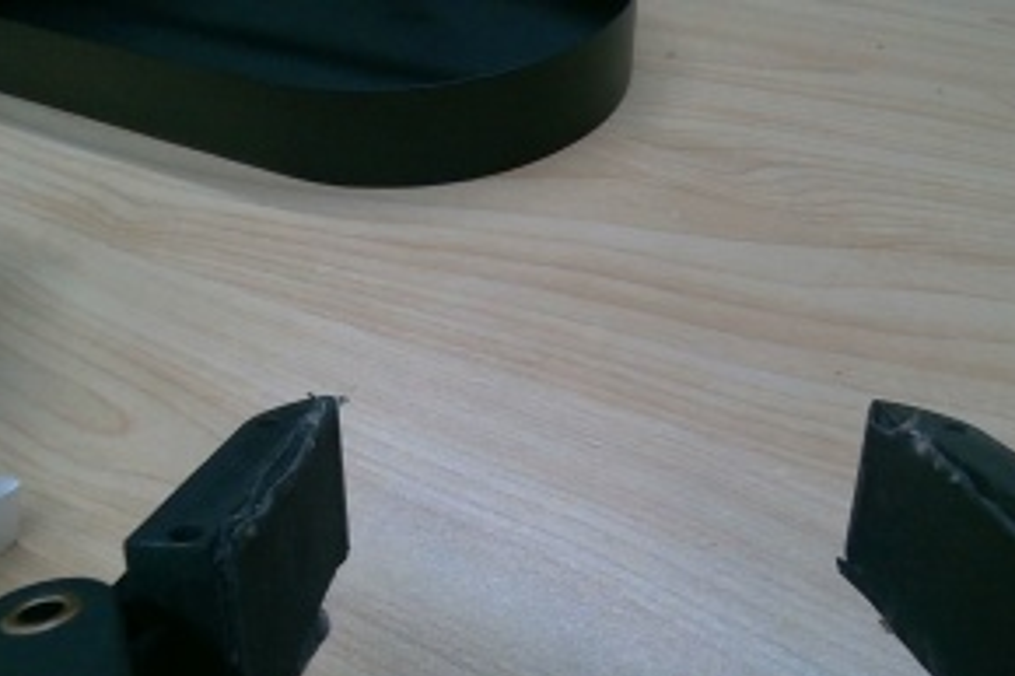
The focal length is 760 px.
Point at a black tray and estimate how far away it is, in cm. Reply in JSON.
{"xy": [341, 92], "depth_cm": 20.0}
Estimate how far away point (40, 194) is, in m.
0.22
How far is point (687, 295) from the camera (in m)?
0.19
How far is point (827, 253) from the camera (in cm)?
19.8
